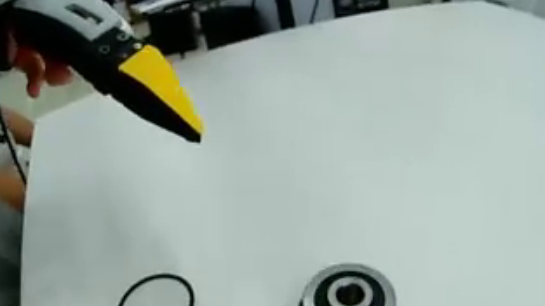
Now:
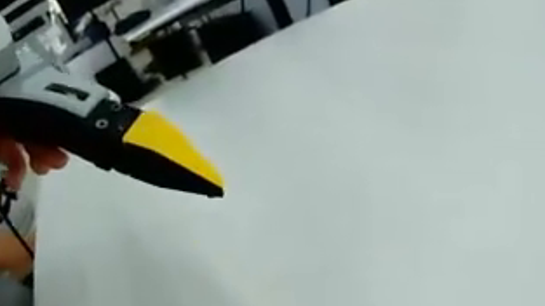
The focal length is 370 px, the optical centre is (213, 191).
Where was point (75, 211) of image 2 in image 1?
[70, 149]
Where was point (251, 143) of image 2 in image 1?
[239, 117]
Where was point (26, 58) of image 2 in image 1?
moved
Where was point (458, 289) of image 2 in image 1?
[390, 250]
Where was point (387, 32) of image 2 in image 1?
[378, 50]
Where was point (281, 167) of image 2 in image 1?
[261, 140]
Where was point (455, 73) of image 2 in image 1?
[427, 95]
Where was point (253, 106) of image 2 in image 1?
[245, 89]
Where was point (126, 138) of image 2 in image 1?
moved
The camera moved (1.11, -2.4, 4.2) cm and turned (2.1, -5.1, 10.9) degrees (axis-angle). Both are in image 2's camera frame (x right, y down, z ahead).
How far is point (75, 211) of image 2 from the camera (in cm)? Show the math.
Match in image 1: (70, 149)
Lens distortion: too large to triangulate
Estimated depth ≈ 34.8 cm
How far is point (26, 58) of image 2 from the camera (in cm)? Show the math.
Match in image 1: it moved, so can't triangulate
Estimated depth ≈ 17.7 cm
